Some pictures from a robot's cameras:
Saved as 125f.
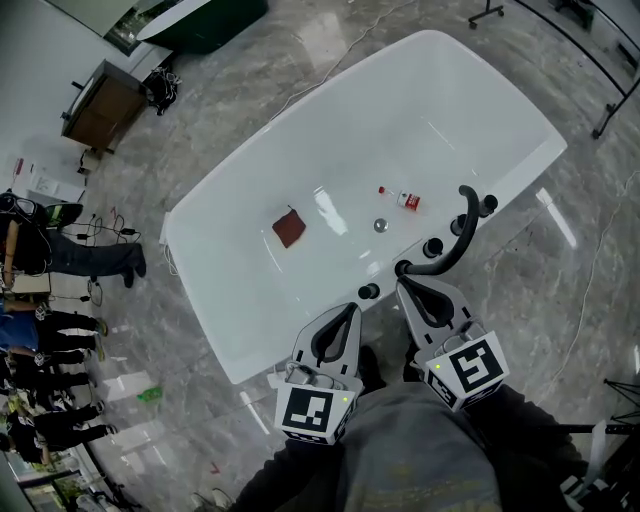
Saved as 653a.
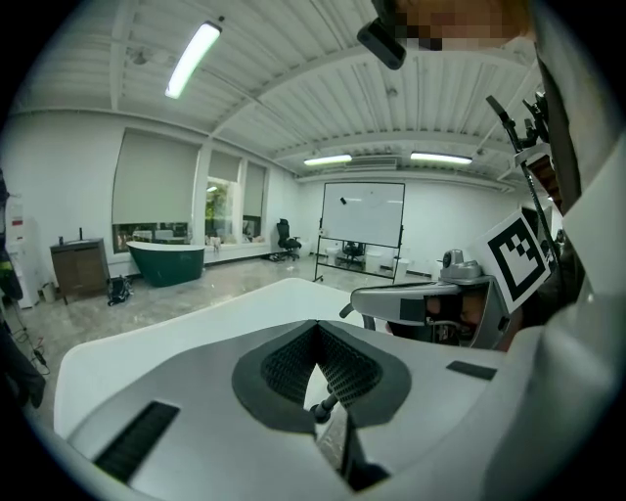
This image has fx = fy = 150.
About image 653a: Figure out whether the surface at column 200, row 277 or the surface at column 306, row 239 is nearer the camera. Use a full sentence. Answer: Between the surface at column 306, row 239 and the surface at column 200, row 277, the one closer to the camera is the surface at column 200, row 277.
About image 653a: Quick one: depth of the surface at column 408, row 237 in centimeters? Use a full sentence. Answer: The camera depth at the surface at column 408, row 237 is 340 cm.
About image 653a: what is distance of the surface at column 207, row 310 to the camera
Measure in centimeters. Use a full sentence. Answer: The surface at column 207, row 310 appears at a camera distance of 61 cm.
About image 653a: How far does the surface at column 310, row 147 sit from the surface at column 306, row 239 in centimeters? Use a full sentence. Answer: A string stretched from the surface at column 306, row 239 to the surface at column 310, row 147 would measure 280 cm.
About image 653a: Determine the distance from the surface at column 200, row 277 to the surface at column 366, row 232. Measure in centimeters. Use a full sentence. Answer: Measured point to point, the surface at column 200, row 277 and the surface at column 366, row 232 are 281 cm apart.
